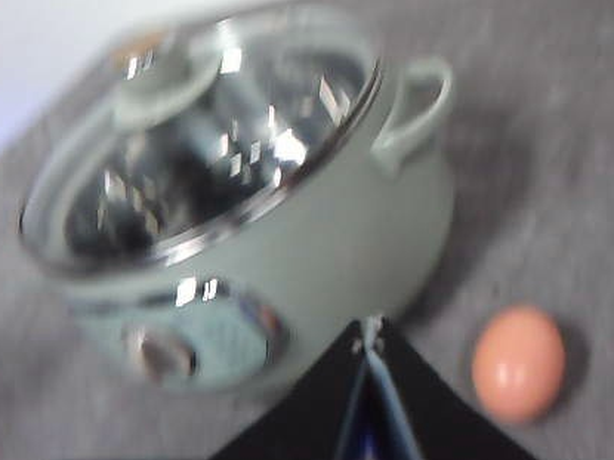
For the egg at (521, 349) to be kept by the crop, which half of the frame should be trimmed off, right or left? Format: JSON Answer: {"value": "left"}
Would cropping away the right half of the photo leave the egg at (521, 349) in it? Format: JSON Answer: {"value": "no"}
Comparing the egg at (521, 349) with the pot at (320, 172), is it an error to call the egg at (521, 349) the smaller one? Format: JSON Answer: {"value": "no"}
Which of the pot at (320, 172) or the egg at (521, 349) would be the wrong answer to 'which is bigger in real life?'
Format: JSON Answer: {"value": "the egg"}
